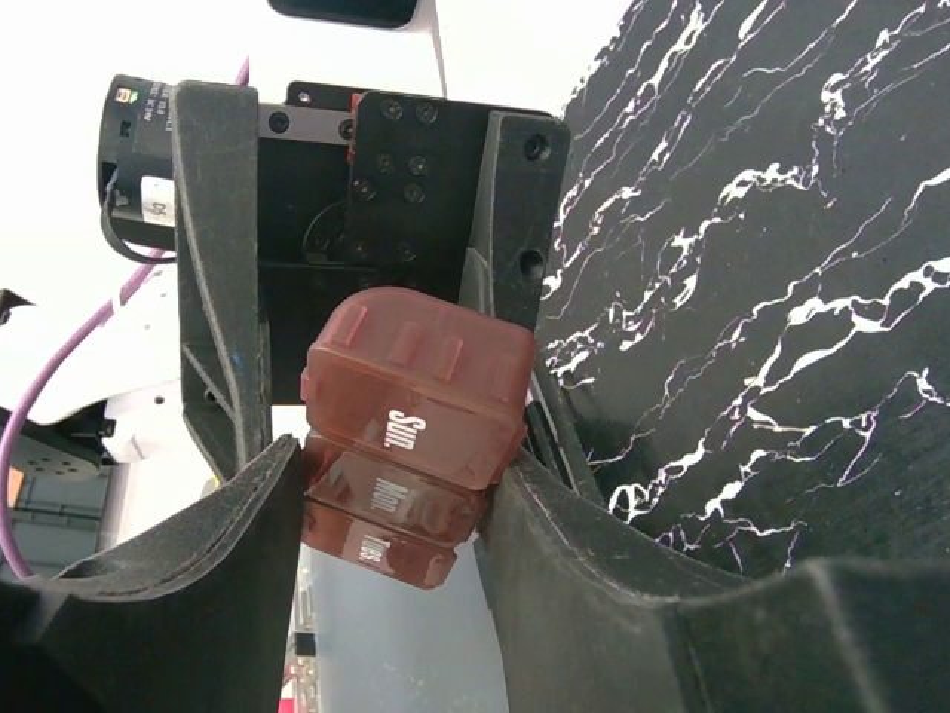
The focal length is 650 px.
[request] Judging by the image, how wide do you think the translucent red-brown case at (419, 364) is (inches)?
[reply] 1.5 in
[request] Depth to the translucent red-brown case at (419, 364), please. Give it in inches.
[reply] 4.3 in
